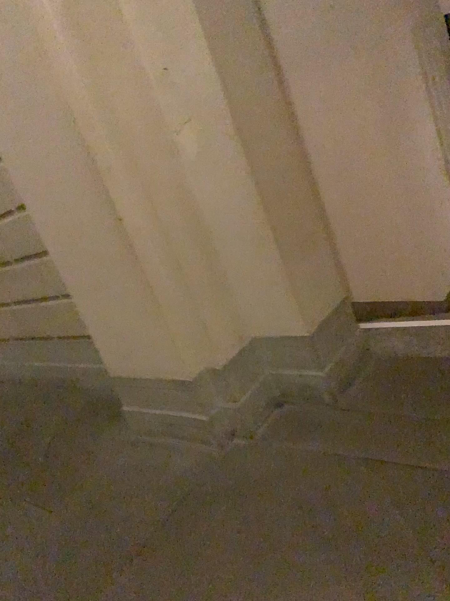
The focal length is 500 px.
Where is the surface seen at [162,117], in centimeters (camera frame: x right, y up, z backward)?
(-23, 67, -188)

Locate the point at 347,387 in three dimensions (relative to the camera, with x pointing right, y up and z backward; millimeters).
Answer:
(530, -401, -2143)

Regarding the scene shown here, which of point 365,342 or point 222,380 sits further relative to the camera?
point 365,342

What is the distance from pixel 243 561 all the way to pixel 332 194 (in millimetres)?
2057

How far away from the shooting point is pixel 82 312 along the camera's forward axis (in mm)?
2311

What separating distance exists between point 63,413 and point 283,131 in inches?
84.4

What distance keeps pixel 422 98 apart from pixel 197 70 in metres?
3.21

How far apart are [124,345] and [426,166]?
10.5 feet

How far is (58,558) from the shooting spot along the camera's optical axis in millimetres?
1835

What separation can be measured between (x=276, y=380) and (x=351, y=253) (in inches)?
47.5

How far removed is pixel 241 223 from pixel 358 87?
1919mm

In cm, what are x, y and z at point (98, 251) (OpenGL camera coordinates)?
(-50, 17, -199)

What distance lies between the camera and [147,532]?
5.85ft

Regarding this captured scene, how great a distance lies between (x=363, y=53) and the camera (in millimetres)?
3383

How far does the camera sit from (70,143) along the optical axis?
5.83 ft

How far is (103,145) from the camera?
1767mm

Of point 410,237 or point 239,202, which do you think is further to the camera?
point 410,237

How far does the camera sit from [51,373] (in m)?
3.55

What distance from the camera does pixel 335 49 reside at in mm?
3082

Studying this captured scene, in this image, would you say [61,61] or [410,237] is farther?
[410,237]

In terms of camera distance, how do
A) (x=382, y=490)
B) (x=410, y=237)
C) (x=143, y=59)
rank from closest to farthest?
(x=382, y=490) < (x=143, y=59) < (x=410, y=237)

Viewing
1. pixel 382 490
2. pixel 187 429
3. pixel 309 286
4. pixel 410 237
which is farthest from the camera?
pixel 410 237

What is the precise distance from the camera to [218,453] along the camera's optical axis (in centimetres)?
206
